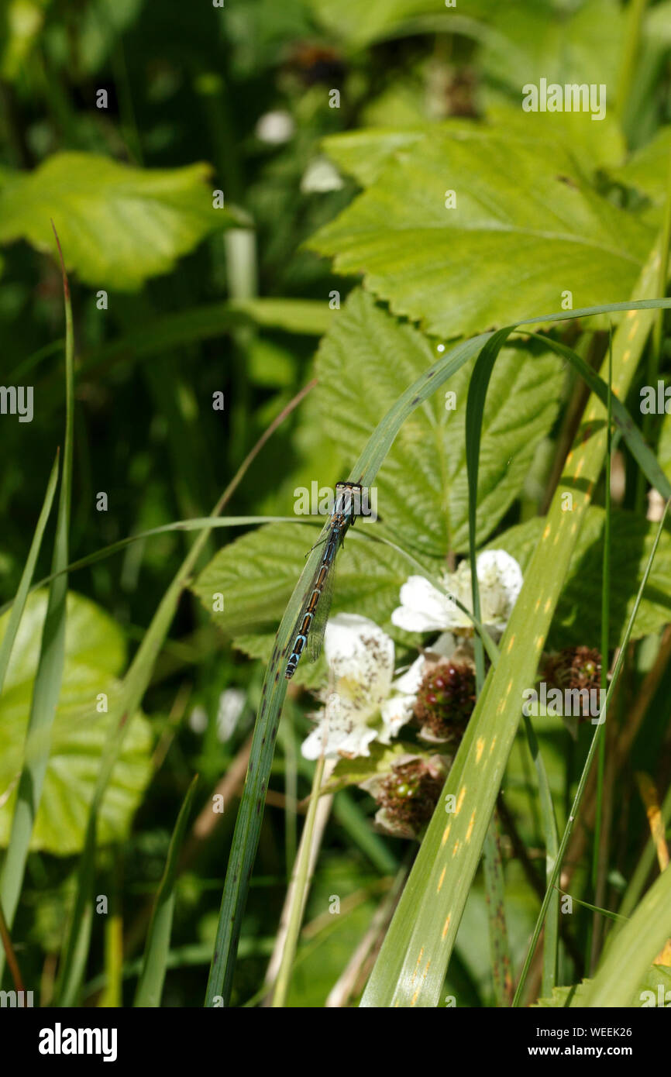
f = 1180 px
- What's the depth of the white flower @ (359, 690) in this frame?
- 7.9 in.
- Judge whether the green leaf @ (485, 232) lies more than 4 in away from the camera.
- Yes
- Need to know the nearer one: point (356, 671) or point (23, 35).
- Point (356, 671) is closer to the camera.
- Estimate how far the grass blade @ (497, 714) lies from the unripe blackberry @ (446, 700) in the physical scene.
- About 0.6 in, straight-line.
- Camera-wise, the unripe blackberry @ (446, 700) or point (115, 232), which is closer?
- It looks like the unripe blackberry @ (446, 700) is nearer.
